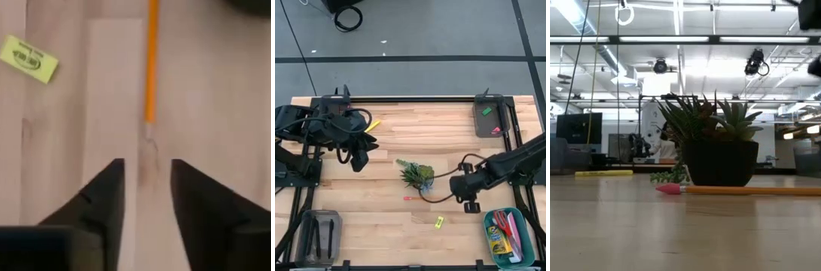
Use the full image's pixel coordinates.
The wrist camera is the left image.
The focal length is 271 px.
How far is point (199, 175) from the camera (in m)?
0.09
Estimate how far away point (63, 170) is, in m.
0.21
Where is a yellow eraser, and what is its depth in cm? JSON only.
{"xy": [28, 58], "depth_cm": 20.8}
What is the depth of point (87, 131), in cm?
20.6
